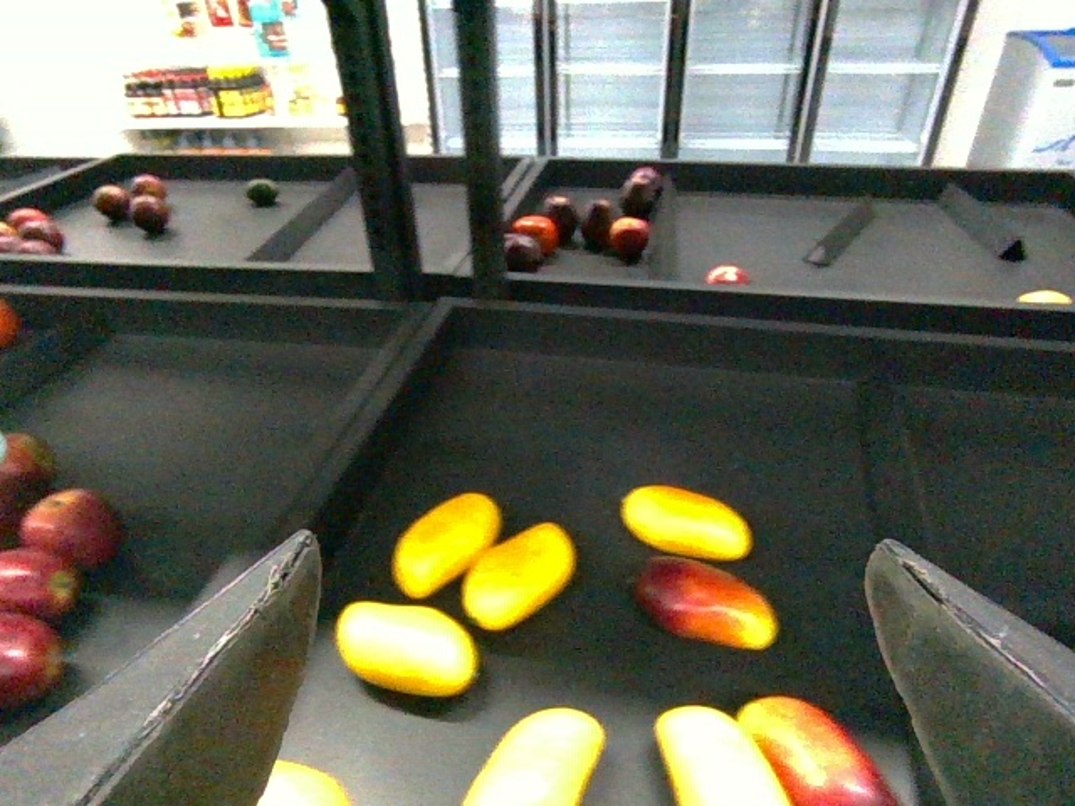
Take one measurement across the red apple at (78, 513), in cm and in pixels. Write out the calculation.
Physical size ≈ 6.8 cm
Opposite edges: (62, 555), (87, 491)
Apparent size = √((87 - 62)² + (555 - 491)²) = 69 px
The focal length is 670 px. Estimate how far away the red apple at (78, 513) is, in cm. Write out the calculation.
Distance = focal length × physical size / apparent size = 670 × 6.8 / 69 = 66.0 cm
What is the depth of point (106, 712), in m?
0.064
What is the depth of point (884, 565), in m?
0.096
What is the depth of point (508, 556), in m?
0.592
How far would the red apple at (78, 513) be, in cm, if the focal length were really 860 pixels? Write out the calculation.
Distance = focal length × physical size / apparent size = 860 × 6.8 / 69 = 84.8 cm
